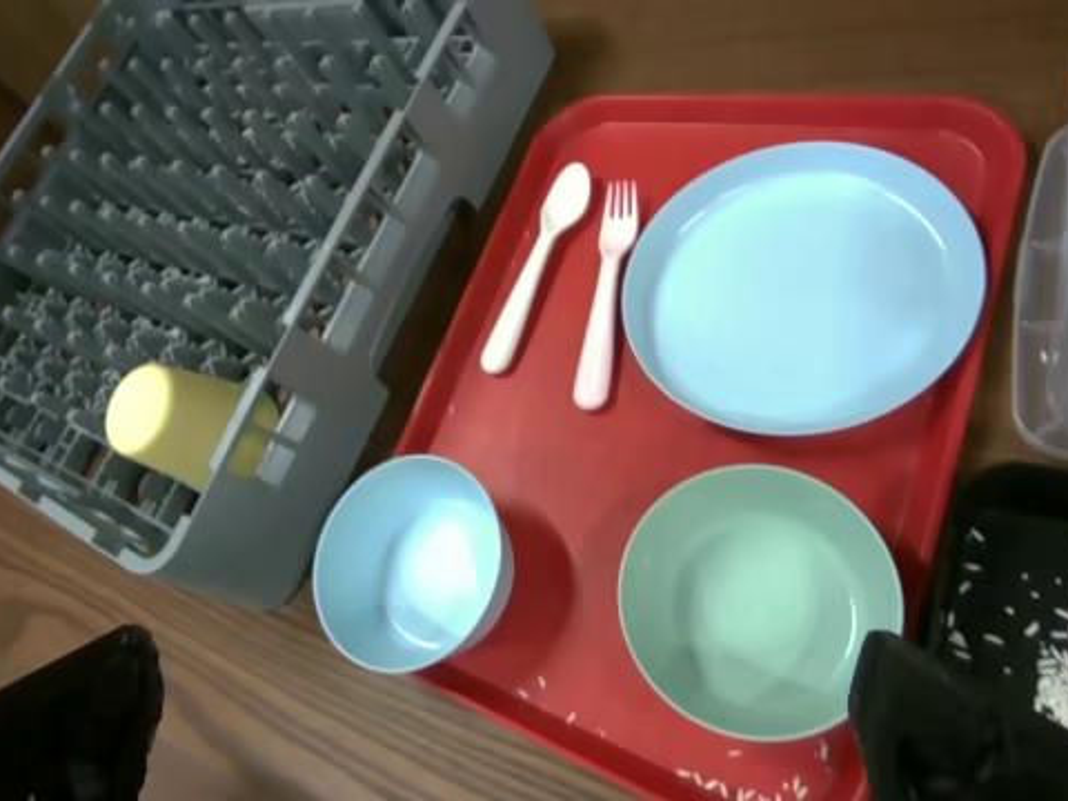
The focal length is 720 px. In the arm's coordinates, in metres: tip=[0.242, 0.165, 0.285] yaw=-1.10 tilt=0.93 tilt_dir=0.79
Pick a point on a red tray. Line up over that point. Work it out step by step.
Red tray: at (579, 468)
Where the gripper would land: (738, 716)
Error right in the picture ≈ -0.077 m
Error up in the picture ≈ 0.135 m
Picture right, in the arm's axes = (cos(yaw), sin(yaw)) = (cos(-1.10), sin(-1.10)) = (0.454, -0.891)
Picture up, in the arm's axes = (-sin(yaw), cos(yaw)) = (0.891, 0.454)
Move = error right · picture right + error up · picture up = -0.077 · (0.454, -0.891) + 0.135 · (0.891, 0.454) = (0.085, 0.130) m
New position = tip + move = (0.242, 0.165) + (0.085, 0.130) = (0.327, 0.295) m
Length of the move = √(0.085² + 0.130²) = 0.155 m
Lined up already (within 0.02 m)? 0.155 ≥ 0.02, so no
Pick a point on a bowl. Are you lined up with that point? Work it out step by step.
Bowl: at (762, 588)
Where the gripper would land: (738, 716)
Error right in the picture ≈ 0.016 m
Error up in the picture ≈ 0.059 m
Picture right, in the arm's axes = (cos(yaw), sin(yaw)) = (cos(-1.10), sin(-1.10)) = (0.454, -0.891)
Picture up, in the arm's axes = (-sin(yaw), cos(yaw)) = (0.891, 0.454)
Move = error right · picture right + error up · picture up = 0.016 · (0.454, -0.891) + 0.059 · (0.891, 0.454) = (0.060, 0.013) m
New position = tip + move = (0.242, 0.165) + (0.060, 0.013) = (0.302, 0.178) m
Length of the move = √(0.060² + 0.013²) = 0.061 m
Lined up (within 0.02 m)? 0.061 ≥ 0.02, so no
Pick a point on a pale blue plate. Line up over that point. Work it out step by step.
Pale blue plate: at (806, 292)
Where the gripper would land: (738, 716)
Error right in the picture ≈ 0.061 m
Error up in the picture ≈ 0.219 m
Picture right, in the arm's axes = (cos(yaw), sin(yaw)) = (cos(-1.10), sin(-1.10)) = (0.454, -0.891)
Picture up, in the arm's axes = (-sin(yaw), cos(yaw)) = (0.891, 0.454)
Move = error right · picture right + error up · picture up = 0.061 · (0.454, -0.891) + 0.219 · (0.891, 0.454) = (0.223, 0.045) m
New position = tip + move = (0.242, 0.165) + (0.223, 0.045) = (0.465, 0.210) m
Length of the move = √(0.223² + 0.045²) = 0.227 m
Lined up already (within 0.02 m)? 0.227 ≥ 0.02, so no
